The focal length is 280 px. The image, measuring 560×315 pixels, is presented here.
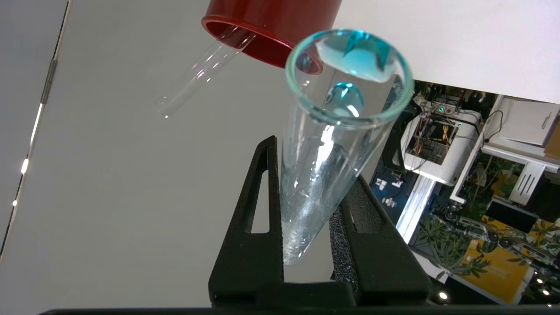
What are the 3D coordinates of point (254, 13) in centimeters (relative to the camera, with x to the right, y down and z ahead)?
(-1.2, -7.6, 15.1)

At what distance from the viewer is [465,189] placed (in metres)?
2.72

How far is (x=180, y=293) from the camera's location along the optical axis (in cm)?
49.2

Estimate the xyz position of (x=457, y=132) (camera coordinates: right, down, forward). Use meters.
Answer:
(1.634, -0.205, 2.540)

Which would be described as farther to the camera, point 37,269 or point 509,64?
point 37,269

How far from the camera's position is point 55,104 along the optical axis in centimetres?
28.0

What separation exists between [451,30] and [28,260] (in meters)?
0.49

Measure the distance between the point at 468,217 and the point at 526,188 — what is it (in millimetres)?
528

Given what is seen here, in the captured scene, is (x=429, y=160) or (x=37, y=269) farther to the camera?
(x=429, y=160)

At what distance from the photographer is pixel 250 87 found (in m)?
0.45

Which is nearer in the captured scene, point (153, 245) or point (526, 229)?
point (153, 245)

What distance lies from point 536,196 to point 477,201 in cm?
42.0

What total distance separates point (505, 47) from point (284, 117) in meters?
0.34

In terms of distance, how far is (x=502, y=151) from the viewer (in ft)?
7.74

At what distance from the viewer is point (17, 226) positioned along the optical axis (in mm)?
291

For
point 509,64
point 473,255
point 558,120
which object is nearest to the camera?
point 509,64

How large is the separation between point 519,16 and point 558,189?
3019mm

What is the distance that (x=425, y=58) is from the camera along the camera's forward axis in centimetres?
33.6

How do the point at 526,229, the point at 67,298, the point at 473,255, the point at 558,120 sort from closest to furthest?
the point at 67,298 < the point at 558,120 < the point at 526,229 < the point at 473,255

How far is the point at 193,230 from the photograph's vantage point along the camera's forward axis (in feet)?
1.52

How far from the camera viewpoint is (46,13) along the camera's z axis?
0.827 ft

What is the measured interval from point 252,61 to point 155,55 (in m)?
0.15

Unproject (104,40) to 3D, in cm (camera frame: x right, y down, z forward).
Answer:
(-17.9, -11.9, 29.0)
